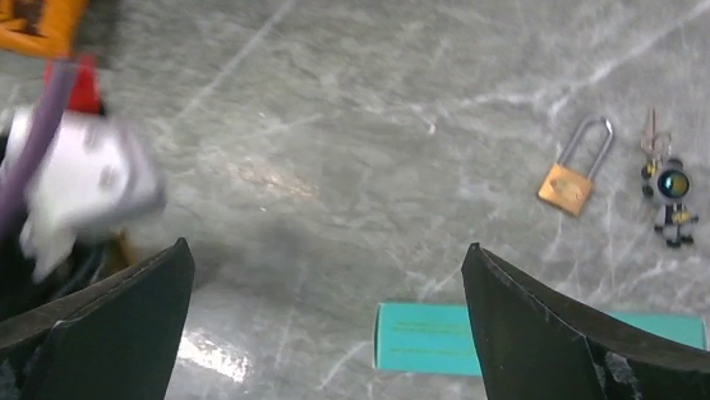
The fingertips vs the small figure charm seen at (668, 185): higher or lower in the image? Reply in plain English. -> In the image, the fingertips appear lower than the small figure charm seen at (668, 185).
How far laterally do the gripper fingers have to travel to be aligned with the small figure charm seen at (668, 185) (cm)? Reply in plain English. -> To line the gripper up with the small figure charm seen at (668, 185), it needs to move 21.6 cm to the right.
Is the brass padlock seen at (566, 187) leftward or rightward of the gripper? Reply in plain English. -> With the gripper as reference, the brass padlock seen at (566, 187) sits to the right.
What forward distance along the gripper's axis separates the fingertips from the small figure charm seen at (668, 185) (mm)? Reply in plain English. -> Moving straight along its axis, the tool tip reaches the level of the small figure charm seen at (668, 185) after 134 mm.
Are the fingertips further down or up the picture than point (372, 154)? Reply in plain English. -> The fingertips are further down in the picture.
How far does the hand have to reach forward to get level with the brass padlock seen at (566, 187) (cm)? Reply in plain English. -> The brass padlock seen at (566, 187) lies ahead of the gripper tips, along the gripper axis, by 14.4 cm.
